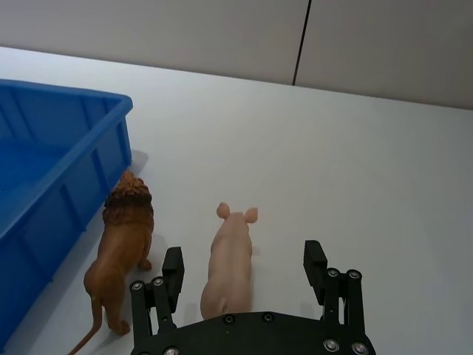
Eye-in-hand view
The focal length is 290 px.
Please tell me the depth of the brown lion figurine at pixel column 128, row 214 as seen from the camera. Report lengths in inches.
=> 7.5 in
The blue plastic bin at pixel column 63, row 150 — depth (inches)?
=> 12.8 in
